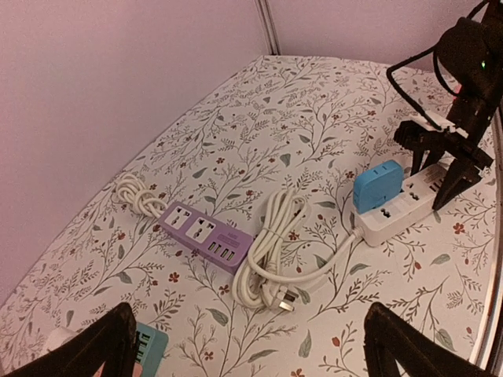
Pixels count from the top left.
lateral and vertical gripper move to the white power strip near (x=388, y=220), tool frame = 0.164 m to the right, then 0.072 m down
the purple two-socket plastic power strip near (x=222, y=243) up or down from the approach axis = down
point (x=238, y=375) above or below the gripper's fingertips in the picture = below
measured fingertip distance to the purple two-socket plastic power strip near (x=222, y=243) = 0.241 m
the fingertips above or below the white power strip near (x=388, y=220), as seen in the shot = below
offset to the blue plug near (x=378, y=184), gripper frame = 0.143 m to the right, then 0.029 m down, then 0.189 m forward
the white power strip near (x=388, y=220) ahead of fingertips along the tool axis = 0.182 m
